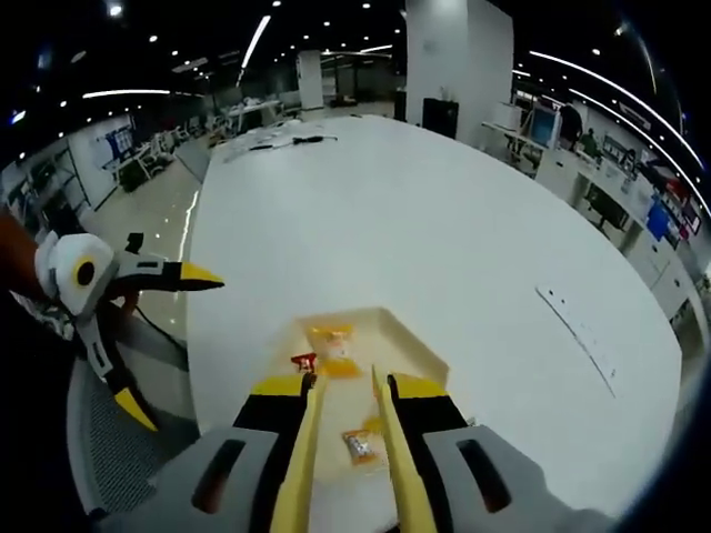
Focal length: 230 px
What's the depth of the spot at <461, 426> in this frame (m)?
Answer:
0.062 metres from the camera.
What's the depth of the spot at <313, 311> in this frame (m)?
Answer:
0.328 metres from the camera.
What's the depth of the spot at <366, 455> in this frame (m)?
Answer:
0.185 metres from the camera.
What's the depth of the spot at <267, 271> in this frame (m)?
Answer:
0.384 metres from the camera.
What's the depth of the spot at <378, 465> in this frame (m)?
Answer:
0.177 metres from the camera.
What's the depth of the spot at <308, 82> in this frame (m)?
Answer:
4.209 metres from the camera.
